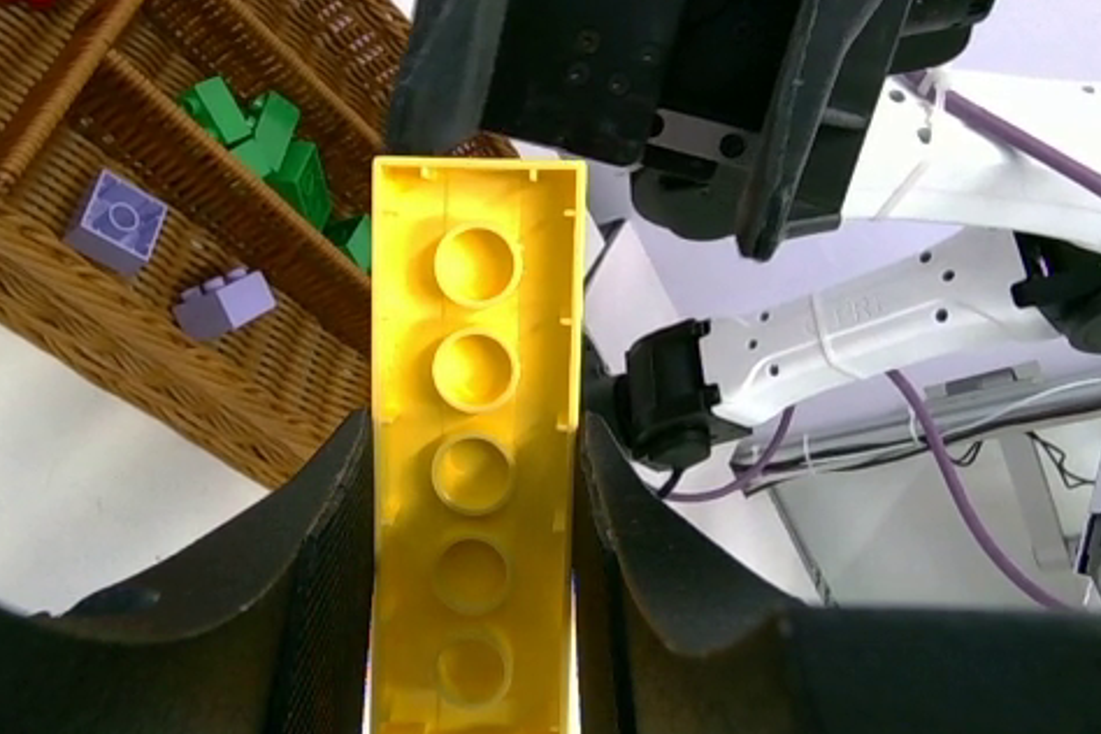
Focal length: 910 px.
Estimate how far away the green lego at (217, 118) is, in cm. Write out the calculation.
Real size ~ 3.3 cm
Endpoints: (197, 84), (234, 146)
Size in pixels = sqrt((234 - 197)**2 + (146 - 84)**2) = 72 px
Distance from the camera = focal length * real size / size in pixels = 910 * 3.3 / 72 = 41.7 cm
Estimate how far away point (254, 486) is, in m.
0.444
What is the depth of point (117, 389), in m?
0.393
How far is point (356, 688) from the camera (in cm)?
11.6
